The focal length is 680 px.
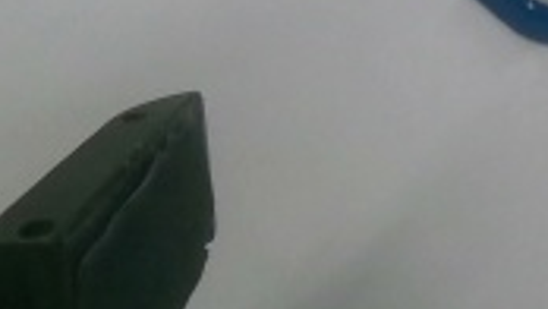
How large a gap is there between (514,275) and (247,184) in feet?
0.213

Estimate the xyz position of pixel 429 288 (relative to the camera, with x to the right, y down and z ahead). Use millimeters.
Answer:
(34, 29, 149)

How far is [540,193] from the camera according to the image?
16.2 cm

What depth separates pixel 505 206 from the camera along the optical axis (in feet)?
0.525

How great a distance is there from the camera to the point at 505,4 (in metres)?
0.189

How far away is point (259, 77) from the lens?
18.1 centimetres

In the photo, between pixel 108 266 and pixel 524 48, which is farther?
pixel 524 48

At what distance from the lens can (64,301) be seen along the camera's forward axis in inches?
2.74

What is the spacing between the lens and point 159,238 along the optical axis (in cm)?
8.6

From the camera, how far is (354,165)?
167 mm

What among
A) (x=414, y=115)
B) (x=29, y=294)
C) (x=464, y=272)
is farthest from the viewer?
(x=414, y=115)

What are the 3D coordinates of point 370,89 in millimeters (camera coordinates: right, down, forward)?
(26, -17, 179)

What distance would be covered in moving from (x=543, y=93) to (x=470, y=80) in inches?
0.81

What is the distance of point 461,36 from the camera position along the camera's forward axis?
19.0 centimetres

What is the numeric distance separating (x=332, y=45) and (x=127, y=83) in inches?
2.12

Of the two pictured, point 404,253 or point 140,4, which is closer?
point 404,253

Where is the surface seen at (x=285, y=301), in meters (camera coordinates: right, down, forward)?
(0.003, 0.030, 0.149)

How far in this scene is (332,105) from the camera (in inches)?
6.93

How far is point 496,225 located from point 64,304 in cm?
11.3

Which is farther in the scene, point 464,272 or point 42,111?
point 42,111

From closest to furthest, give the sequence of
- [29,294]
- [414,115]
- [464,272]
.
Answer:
1. [29,294]
2. [464,272]
3. [414,115]

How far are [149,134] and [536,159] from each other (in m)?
0.114
